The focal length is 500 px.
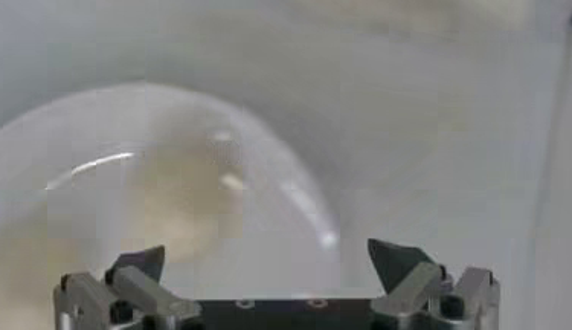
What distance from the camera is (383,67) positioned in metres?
0.452

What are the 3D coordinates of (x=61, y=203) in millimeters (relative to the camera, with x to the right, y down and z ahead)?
(-154, 27, 335)

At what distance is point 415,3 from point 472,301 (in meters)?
0.193

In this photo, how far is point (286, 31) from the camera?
0.413 m

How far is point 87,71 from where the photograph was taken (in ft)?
1.142

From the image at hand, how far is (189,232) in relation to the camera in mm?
377

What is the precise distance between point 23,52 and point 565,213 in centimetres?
50.4

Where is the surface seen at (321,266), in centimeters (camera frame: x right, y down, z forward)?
(2.7, 8.0, 40.7)

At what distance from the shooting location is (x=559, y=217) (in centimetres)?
51.7

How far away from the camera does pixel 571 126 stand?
53.0cm

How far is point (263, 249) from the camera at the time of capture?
1.307 ft

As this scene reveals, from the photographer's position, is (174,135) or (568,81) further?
(568,81)

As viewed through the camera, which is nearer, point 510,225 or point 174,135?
point 174,135

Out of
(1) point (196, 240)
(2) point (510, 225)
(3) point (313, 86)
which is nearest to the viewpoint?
(1) point (196, 240)

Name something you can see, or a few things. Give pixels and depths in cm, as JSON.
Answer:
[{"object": "plate", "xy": [281, 191], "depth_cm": 39.4}]

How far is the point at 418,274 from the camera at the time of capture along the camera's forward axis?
18.7 centimetres

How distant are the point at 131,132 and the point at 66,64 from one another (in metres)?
0.067

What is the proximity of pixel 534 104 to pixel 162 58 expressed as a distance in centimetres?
38.1
